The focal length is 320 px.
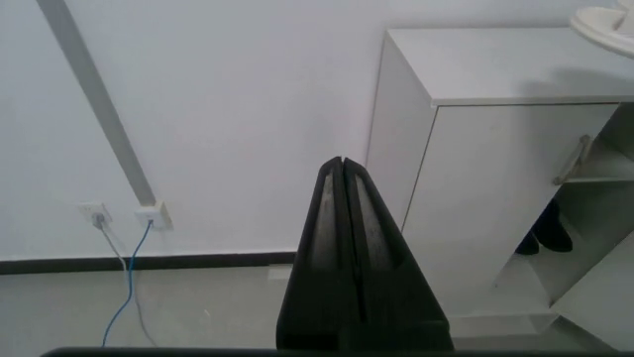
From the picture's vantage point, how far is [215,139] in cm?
66.1

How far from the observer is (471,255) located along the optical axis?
576 mm

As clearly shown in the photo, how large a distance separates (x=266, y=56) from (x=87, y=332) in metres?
0.83

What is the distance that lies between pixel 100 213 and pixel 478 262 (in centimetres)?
84.7

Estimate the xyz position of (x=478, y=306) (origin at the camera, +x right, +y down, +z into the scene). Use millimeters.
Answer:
(384, 294, 769)

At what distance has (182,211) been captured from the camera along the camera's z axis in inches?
31.47

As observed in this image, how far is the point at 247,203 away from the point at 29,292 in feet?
2.24

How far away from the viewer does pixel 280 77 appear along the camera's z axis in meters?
0.58

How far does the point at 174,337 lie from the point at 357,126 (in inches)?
27.30

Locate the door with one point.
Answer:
(495, 198)

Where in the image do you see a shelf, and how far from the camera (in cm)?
(605, 178), 53.7 cm

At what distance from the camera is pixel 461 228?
0.51 metres

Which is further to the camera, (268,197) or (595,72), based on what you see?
(268,197)

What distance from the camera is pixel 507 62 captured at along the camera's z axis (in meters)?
0.42

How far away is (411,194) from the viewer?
44.0cm

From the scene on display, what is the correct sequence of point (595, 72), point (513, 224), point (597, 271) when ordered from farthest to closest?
point (597, 271), point (513, 224), point (595, 72)

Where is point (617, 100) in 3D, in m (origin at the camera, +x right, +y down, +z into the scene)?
(0.341, -0.092, 0.368)

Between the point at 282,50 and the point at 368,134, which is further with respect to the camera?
the point at 368,134

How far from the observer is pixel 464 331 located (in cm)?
84.6
